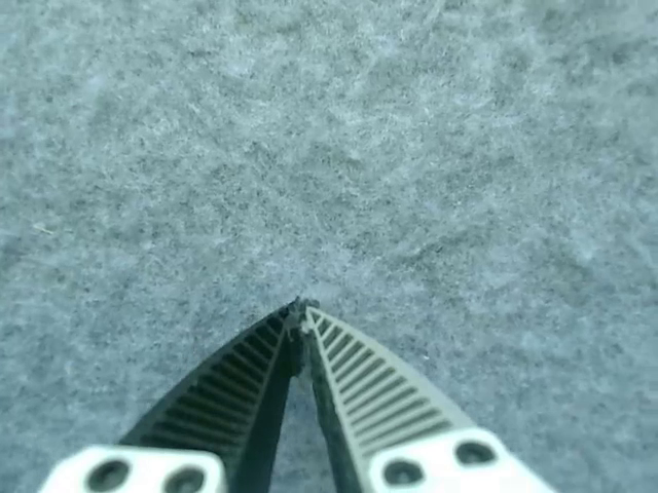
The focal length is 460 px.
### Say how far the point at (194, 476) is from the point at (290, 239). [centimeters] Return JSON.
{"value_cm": 7.5}

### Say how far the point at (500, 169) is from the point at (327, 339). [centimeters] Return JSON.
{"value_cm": 7.4}

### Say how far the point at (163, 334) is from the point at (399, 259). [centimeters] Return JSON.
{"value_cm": 7.2}

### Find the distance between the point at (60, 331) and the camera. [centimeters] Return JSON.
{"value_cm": 13.3}

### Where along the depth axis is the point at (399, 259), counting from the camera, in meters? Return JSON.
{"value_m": 0.137}

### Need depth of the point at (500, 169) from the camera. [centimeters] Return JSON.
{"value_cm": 14.0}

